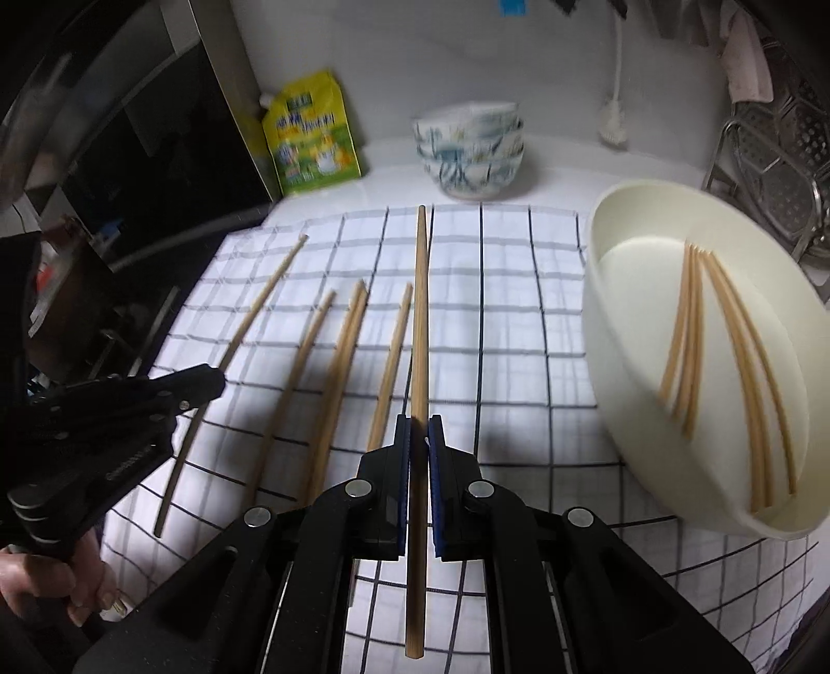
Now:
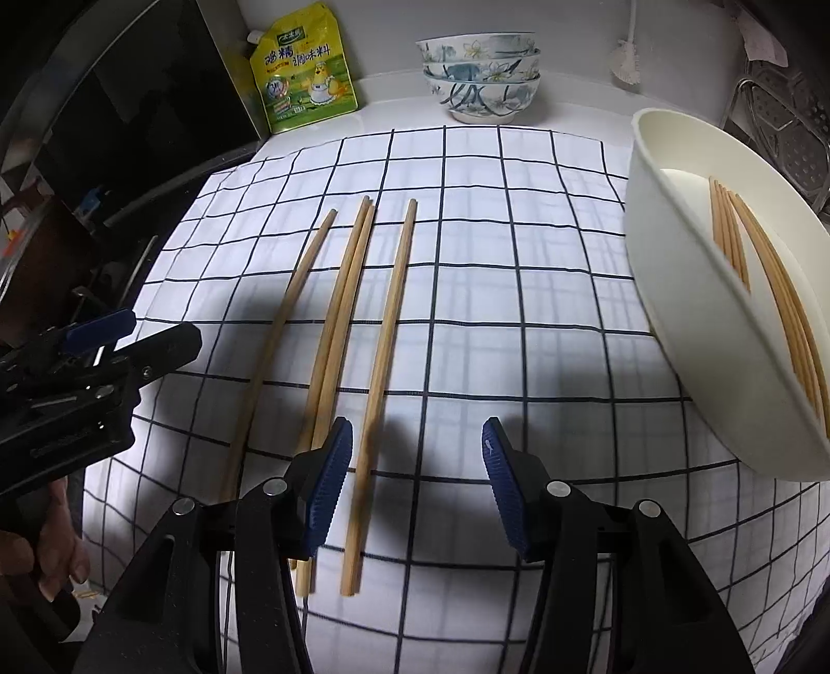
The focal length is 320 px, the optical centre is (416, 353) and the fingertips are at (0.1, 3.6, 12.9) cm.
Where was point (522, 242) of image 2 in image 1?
[489, 326]
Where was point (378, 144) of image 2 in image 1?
[374, 223]
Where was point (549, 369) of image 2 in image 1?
[498, 440]
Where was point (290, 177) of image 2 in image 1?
[297, 251]
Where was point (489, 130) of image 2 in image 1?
[473, 211]
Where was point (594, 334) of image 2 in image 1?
[541, 410]
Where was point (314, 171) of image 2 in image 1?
[318, 248]
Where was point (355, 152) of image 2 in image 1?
[354, 230]
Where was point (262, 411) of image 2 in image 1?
[271, 463]
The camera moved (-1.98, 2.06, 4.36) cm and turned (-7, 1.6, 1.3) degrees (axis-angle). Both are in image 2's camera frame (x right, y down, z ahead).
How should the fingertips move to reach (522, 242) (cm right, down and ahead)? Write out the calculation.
Match in image 1: (489, 326)
Lens distortion: too large to triangulate
Depth ~ 18.0 cm
Right of the camera ~ 6.5 cm
Down from the camera ~ -6.8 cm
From the fingertips = (right, down, depth) - fingertips = (6.5, -6.8, 18.0) - (0.1, 3.6, 12.9) = (6.4, -10.4, 5.1) cm
Between the fingers? no
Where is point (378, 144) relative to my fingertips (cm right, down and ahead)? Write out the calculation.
Match in image 1: (374, 223)
Lens distortion: too large to triangulate
Depth ~ 23.6 cm
Right of the camera ~ -3.3 cm
Down from the camera ~ -18.4 cm
From the fingertips = (right, down, depth) - fingertips = (-3.3, -18.4, 23.6) - (0.1, 3.6, 12.9) = (-3.4, -22.0, 10.7) cm
Between the fingers? no
